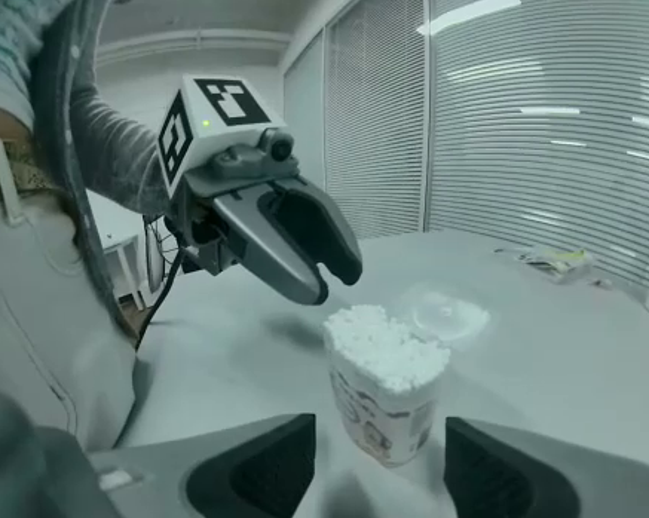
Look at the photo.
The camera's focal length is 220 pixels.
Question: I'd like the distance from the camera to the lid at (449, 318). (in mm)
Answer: 236

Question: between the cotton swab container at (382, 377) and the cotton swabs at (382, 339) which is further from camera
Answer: cotton swabs

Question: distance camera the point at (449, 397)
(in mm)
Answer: 130

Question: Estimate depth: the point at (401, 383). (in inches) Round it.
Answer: 3

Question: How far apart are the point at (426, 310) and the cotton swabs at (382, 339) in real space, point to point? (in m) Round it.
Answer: 0.19

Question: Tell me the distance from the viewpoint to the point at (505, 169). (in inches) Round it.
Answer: 26

